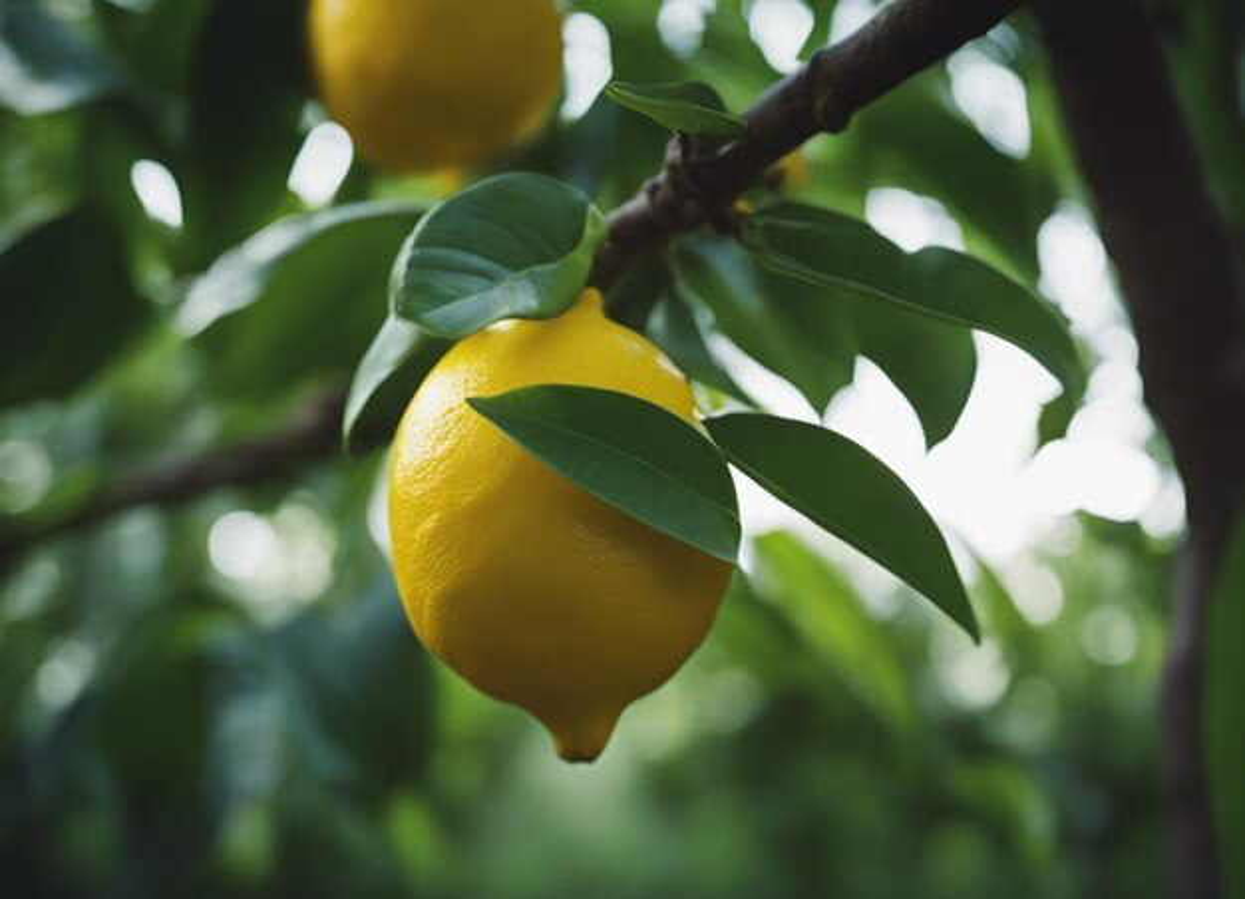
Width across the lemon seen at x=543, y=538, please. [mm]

Roughly 65 millimetres.

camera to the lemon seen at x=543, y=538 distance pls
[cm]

Depth: 34.2 centimetres.

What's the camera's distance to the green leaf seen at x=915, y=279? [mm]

370 millimetres, roughly.

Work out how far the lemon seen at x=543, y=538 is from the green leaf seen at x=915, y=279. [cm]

It's about 9.6 centimetres.

